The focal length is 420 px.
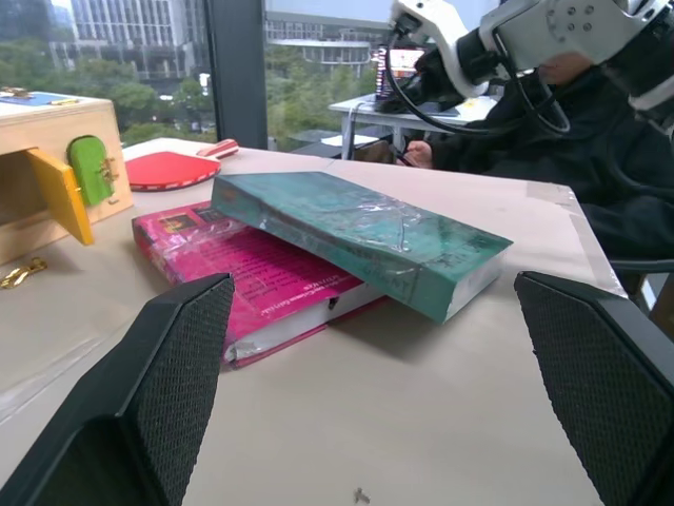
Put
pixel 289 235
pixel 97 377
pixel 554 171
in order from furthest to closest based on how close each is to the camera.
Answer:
pixel 554 171 → pixel 289 235 → pixel 97 377

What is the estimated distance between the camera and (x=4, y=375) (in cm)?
25.7

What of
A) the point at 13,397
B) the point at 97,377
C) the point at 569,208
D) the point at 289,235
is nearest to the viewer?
the point at 97,377

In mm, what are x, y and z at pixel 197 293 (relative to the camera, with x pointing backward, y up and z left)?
(-81, -7, 28)

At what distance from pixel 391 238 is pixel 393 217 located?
0.175ft

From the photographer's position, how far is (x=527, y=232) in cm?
48.3

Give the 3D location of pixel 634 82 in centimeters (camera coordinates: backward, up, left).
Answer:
(-31.1, 13.1, -22.4)

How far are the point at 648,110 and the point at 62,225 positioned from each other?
51.7cm

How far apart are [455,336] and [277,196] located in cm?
19.5

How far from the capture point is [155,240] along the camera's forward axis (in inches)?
14.69

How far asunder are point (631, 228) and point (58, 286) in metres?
0.883

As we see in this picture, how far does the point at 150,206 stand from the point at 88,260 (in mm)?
140

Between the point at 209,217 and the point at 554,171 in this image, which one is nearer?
the point at 209,217

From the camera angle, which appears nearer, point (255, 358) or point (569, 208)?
point (255, 358)

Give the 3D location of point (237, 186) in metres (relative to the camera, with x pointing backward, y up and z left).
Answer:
(-0.385, 0.065, 0.093)

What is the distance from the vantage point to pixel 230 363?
0.276 meters

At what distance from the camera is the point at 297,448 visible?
22.2 centimetres

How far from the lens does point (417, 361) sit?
0.284 metres

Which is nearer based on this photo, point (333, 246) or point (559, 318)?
point (559, 318)

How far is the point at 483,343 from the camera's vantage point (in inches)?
11.96

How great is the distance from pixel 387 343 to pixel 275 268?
107mm

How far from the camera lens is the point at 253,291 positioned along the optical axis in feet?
0.997

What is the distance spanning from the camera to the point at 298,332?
0.991 ft
